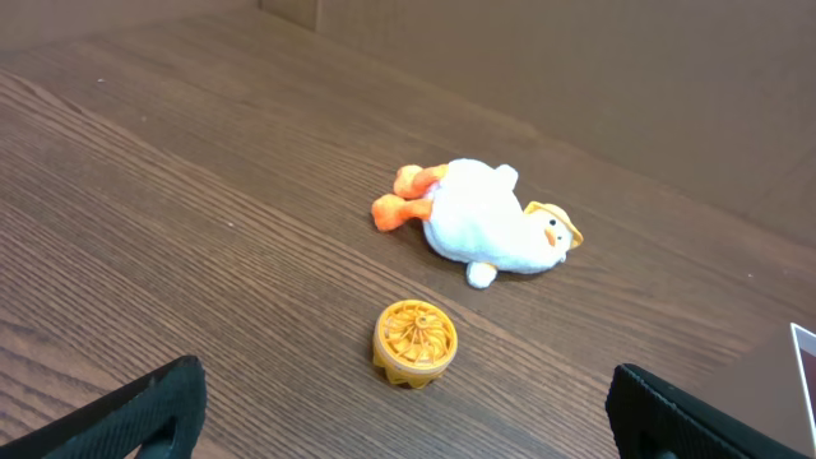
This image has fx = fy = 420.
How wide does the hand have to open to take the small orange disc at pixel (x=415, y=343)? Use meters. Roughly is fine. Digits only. 0.05
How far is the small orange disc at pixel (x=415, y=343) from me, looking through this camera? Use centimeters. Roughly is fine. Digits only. 25
